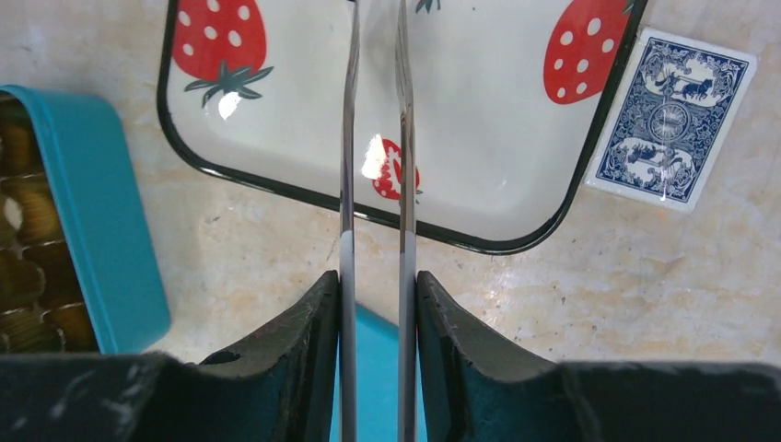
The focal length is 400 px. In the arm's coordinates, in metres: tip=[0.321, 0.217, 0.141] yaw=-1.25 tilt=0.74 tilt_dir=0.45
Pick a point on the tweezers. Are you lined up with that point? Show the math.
Tweezers: at (348, 378)
Where the gripper would land, going straight down: (403, 230)
Offset right in the image ≈ -0.007 m
Offset up in the image ≈ -0.027 m
Image right, in the arm's axes = (cos(yaw), sin(yaw)) = (cos(-1.25), sin(-1.25)) = (0.315, -0.949)
Image up, in the arm's axes = (-sin(yaw), cos(yaw)) = (0.949, 0.315)
Move = offset right × image right + offset up × image up = -0.007 × (0.315, -0.949) + (-0.027) × (0.949, 0.315) = (-0.028, -0.002) m
Goal = tip + move = (0.321, 0.217) + (-0.028, -0.002) = (0.293, 0.215) m
Length of the move = √((-0.028)² + (-0.002)²) = 0.028 m
Lined up (within 0.02 m)? 0.028 ≥ 0.02, so no
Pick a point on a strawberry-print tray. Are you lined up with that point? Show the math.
Strawberry-print tray: at (518, 62)
Where the gripper would land, going straight down: (403, 230)
Offset right in the image ≈ 0.069 m
Offset up in the image ≈ 0.105 m
Image right, in the arm's axes = (cos(yaw), sin(yaw)) = (cos(-1.25), sin(-1.25)) = (0.315, -0.949)
Image up, in the arm's axes = (-sin(yaw), cos(yaw)) = (0.949, 0.315)
Move = offset right × image right + offset up × image up = 0.069 × (0.315, -0.949) + 0.105 × (0.949, 0.315) = (0.121, -0.032) m
Goal = tip + move = (0.321, 0.217) + (0.121, -0.032) = (0.442, 0.185) m
Length of the move = √(0.121² + (-0.032)²) = 0.125 m
Lined up (within 0.02 m)? 0.125 ≥ 0.02, so no
